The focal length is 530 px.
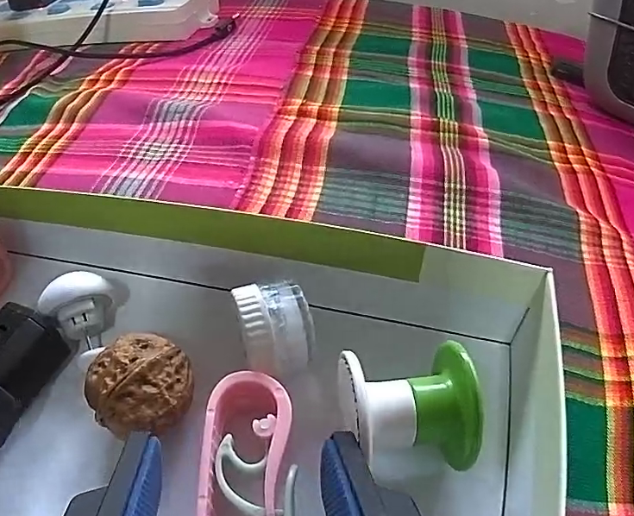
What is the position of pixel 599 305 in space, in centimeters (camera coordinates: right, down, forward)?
(10.9, 1.5, 18.2)

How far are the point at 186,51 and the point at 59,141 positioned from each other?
0.387 feet

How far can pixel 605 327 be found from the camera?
0.573 ft

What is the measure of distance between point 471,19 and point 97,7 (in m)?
0.292

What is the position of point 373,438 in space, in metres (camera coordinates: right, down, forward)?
(0.014, 0.041, 0.118)

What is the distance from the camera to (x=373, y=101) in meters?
0.278

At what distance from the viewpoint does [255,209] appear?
21.0 cm

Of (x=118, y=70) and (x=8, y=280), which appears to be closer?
(x=8, y=280)

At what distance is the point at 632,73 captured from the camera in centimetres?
26.3

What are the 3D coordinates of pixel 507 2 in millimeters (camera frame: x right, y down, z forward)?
(195, -254, 461)

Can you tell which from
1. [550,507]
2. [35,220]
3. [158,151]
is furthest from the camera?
[158,151]

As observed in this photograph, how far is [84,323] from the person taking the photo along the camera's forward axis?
149 millimetres

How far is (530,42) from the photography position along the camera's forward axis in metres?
0.370

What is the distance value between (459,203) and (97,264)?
146 millimetres

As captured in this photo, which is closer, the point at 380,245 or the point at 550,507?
the point at 550,507

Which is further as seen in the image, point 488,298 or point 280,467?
point 488,298

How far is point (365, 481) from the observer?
95mm

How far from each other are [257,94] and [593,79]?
207 mm

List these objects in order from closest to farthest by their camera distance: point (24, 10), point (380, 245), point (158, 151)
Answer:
point (380, 245) < point (158, 151) < point (24, 10)

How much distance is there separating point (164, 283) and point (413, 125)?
0.151 meters

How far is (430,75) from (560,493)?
0.266 m

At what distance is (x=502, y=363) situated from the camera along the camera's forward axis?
16.0cm

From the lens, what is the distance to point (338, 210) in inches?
8.34
